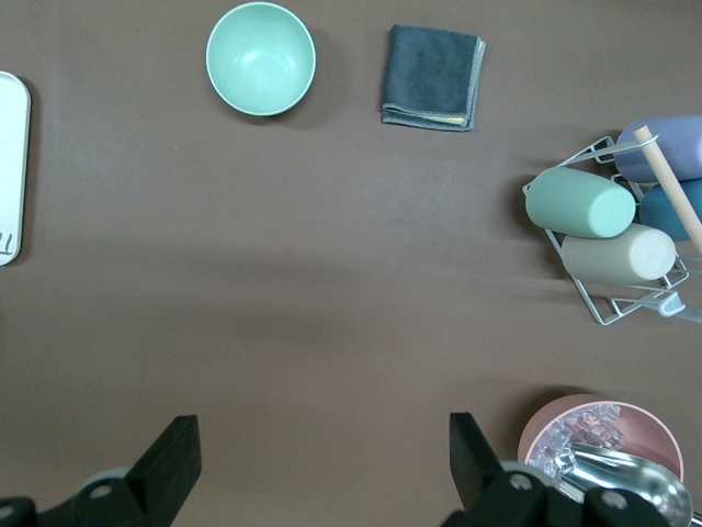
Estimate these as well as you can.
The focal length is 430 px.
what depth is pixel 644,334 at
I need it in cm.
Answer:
about 59.7 centimetres
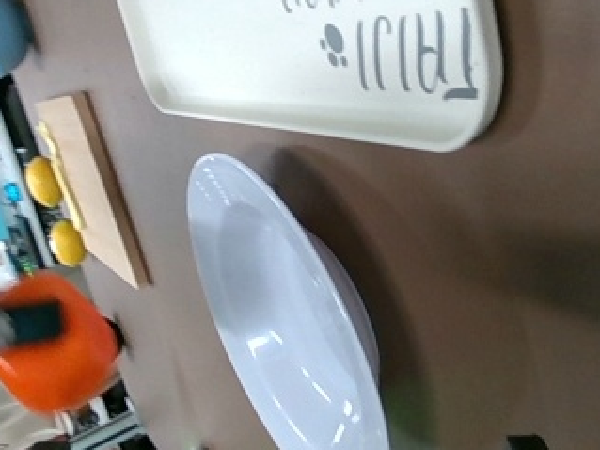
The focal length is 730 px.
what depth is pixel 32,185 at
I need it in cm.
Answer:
about 120.8 centimetres
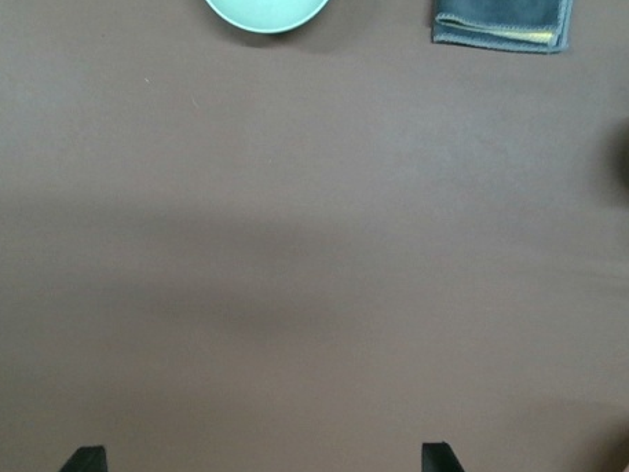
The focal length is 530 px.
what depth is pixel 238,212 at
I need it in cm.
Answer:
about 55.3 centimetres
